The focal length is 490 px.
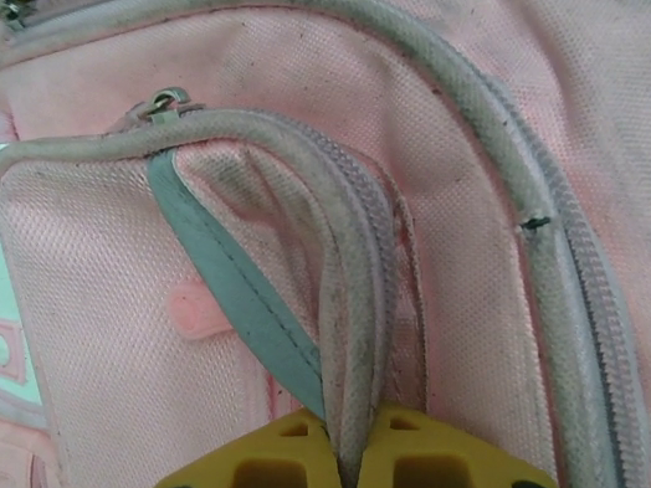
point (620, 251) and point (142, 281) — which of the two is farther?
point (142, 281)

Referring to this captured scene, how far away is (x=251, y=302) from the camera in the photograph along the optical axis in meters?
0.096

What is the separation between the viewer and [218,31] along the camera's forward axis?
0.362 ft

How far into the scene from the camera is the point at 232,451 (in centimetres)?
7.3

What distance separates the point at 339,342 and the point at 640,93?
73 mm

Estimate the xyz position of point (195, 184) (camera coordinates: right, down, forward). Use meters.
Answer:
(-0.026, -0.012, 0.100)

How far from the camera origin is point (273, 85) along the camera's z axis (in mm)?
105

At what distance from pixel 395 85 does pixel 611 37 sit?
0.143 feet

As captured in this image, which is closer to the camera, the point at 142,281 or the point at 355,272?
the point at 355,272

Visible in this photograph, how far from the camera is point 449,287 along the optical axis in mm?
88

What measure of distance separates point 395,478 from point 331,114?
68 mm

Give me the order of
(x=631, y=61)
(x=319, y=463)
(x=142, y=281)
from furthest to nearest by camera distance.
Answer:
(x=142, y=281) → (x=631, y=61) → (x=319, y=463)

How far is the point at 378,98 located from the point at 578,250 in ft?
0.147

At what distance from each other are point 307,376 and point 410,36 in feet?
0.208

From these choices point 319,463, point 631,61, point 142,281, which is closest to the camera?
point 319,463

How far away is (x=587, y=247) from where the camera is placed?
7.8 centimetres

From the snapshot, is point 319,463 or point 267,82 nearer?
point 319,463

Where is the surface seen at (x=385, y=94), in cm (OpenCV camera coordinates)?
(1.1, -2.8, 9.1)

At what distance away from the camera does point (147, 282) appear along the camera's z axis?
11.9 centimetres

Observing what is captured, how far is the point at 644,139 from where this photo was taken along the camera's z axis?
0.289 feet

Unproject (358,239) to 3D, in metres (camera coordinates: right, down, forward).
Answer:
(0.005, -0.001, 0.080)

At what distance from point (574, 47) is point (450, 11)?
25 millimetres

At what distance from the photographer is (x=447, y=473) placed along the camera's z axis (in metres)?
0.070
